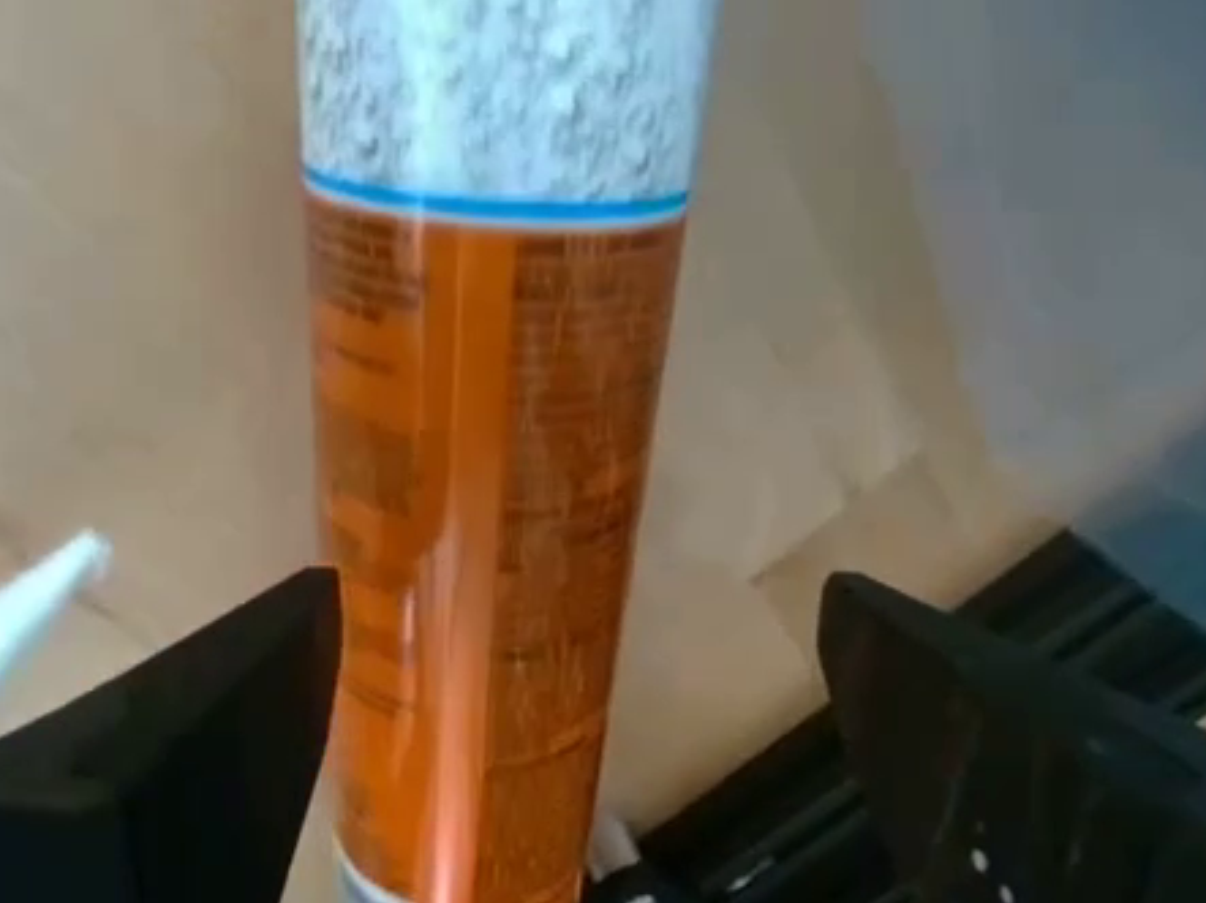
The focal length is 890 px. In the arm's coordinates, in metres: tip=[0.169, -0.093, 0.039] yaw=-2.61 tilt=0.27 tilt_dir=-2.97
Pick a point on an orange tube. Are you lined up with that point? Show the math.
Orange tube: pixel (483, 512)
Spot straight below the gripper: (567, 594)
Error right in the image ~ -0.012 m
Error up in the image ~ 0.014 m
Image right, in the arm's axes = (cos(yaw), sin(yaw)) = (cos(-2.61), sin(-2.61)) = (-0.862, -0.507)
Image up, in the arm's axes = (-sin(yaw), cos(yaw)) = (0.507, -0.862)
Move = error right * image right + error up * image up = -0.012 * (-0.862, -0.507) + 0.014 * (0.507, -0.862) = (0.017, -0.006) m
Target = tip + move = (0.169, -0.093) + (0.017, -0.006) = (0.186, -0.099) m
Length of the move = sqrt(0.017**2 + (-0.006)**2) = 0.018 m
Lined up (within 0.02 m)? 0.018 < 0.02, so yes
